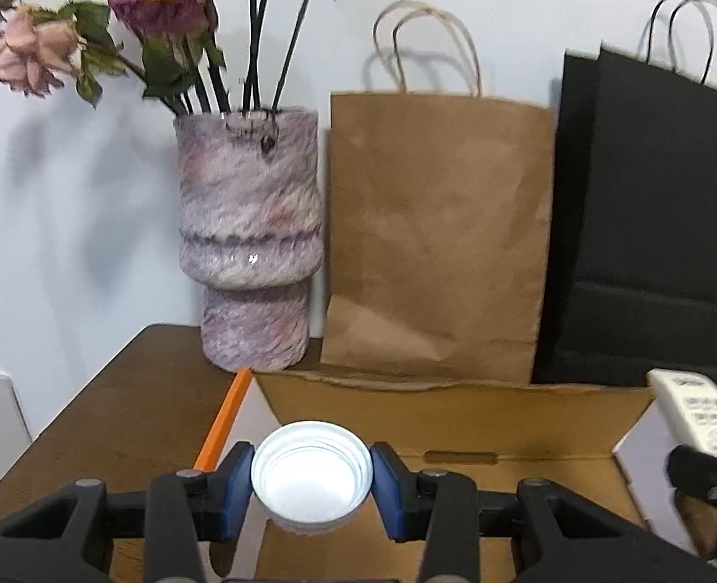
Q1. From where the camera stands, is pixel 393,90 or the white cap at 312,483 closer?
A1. white cap at 312,483

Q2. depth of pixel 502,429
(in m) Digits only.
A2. 0.324

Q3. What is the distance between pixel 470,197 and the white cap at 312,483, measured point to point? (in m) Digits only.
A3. 0.317

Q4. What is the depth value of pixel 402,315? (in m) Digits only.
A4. 0.433

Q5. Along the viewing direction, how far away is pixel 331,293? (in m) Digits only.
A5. 0.483

